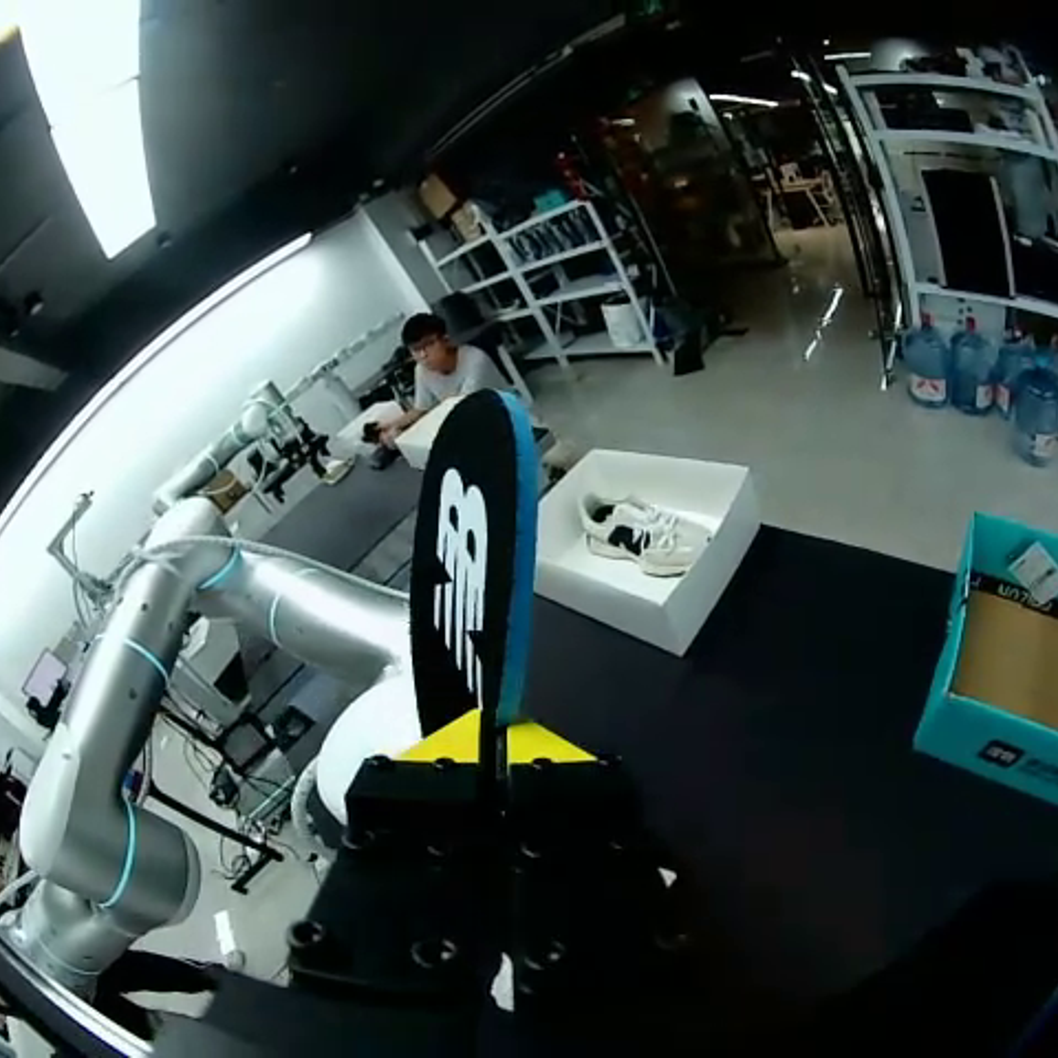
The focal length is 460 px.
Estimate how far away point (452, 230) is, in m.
4.233
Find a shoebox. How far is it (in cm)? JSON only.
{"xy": [662, 611], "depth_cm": 60.5}
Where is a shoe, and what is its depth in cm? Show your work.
Position in the image: (635, 530)
Edges: (630, 558), (650, 504)
Apparent size = sqrt((650 - 630)^2 + (558 - 504)^2) = 58 px
True size ≈ 10.7 cm
Depth = focal length * true size / apparent size = 460 * 10.7 / 58 = 84.9 cm
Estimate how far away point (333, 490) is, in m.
2.204
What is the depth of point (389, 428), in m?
2.092
